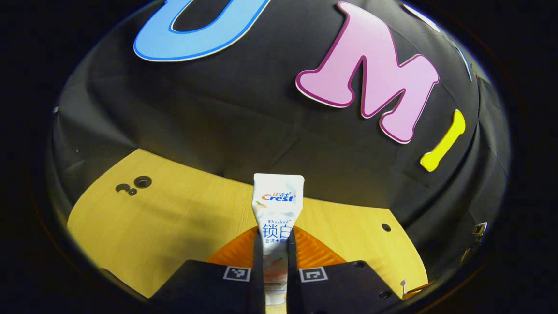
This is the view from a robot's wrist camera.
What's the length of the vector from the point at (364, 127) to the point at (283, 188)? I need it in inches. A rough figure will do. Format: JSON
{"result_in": 11}
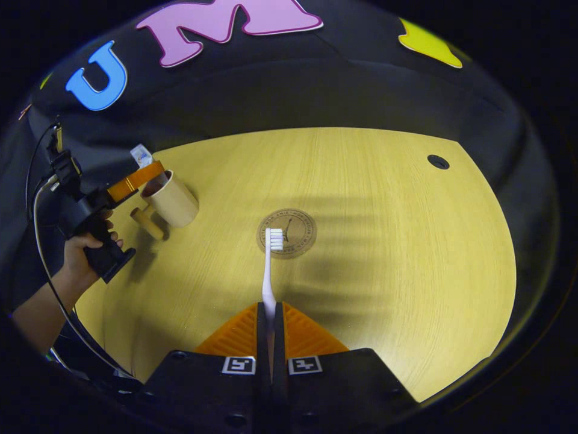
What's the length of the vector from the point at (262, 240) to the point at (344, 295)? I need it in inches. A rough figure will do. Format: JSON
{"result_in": 6}
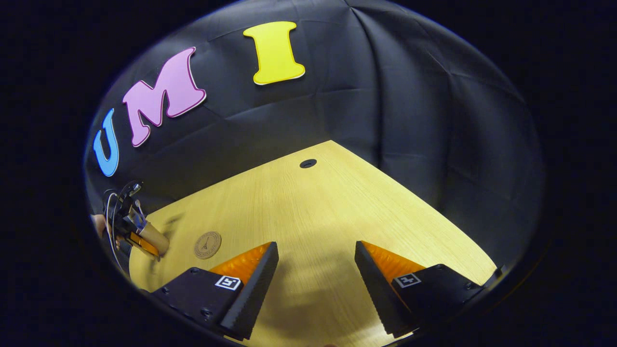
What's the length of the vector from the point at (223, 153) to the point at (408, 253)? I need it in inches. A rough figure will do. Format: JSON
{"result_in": 23}
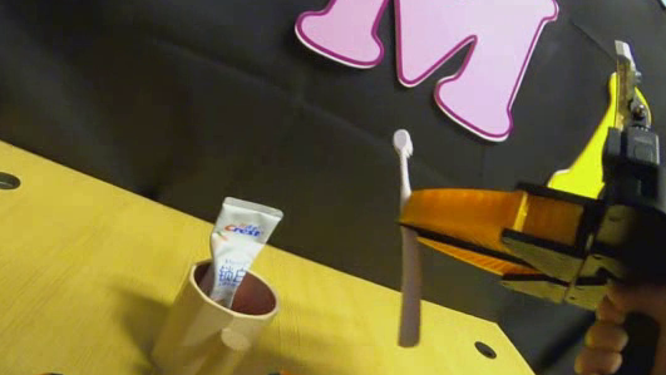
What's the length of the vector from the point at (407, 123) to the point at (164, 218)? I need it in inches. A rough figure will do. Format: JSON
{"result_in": 15}
